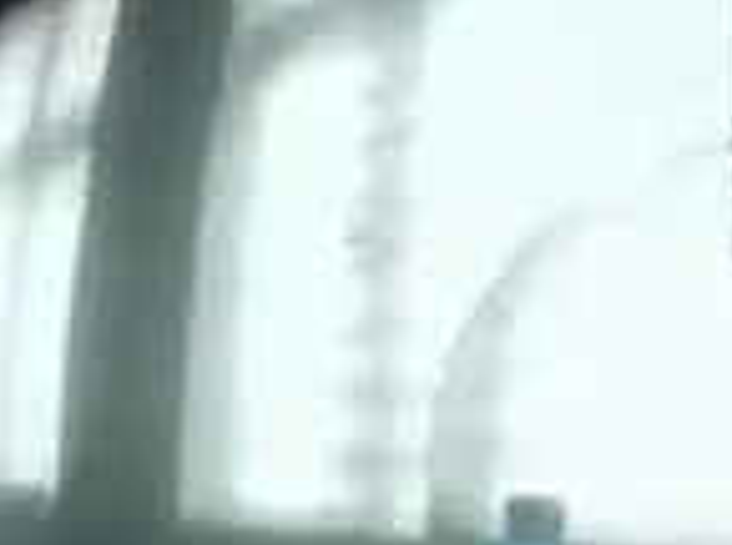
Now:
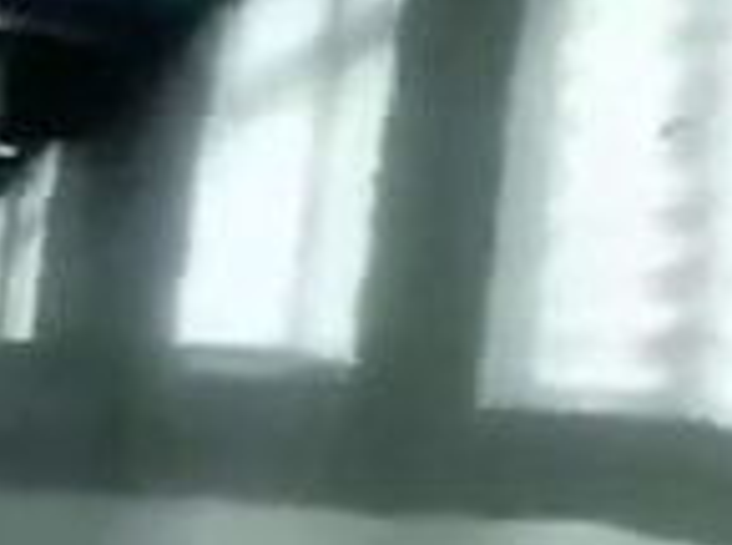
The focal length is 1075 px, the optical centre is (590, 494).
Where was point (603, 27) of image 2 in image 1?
[295, 132]
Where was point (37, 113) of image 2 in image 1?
out of view
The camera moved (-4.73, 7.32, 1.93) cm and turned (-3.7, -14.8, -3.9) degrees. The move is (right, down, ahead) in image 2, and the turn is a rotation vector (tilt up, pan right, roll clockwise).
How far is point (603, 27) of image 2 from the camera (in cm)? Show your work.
Same point in image 1: (295, 132)
Lens distortion: too large to triangulate
Depth by eye ≈ 216.9 cm
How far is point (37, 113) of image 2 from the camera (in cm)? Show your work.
Same point in image 1: out of view, so can't triangulate
Depth by eye ≈ 434.2 cm
